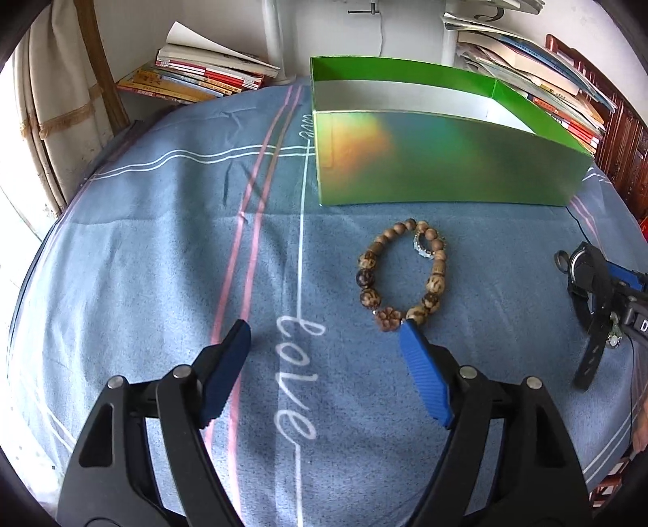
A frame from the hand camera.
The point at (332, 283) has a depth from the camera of 14 cm.
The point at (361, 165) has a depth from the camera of 14 cm.
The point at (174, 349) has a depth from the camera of 12 cm.
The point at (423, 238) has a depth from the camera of 15 cm.
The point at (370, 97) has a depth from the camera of 27 cm.
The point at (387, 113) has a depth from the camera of 11 cm.
